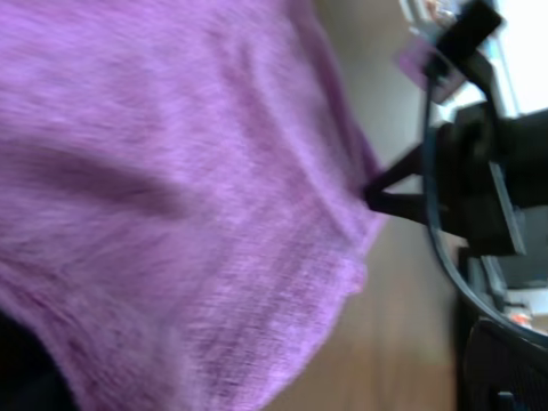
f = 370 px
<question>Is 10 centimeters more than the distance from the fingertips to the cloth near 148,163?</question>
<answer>Yes.</answer>
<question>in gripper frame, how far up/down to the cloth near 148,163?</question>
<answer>3.1 centimeters up.</answer>
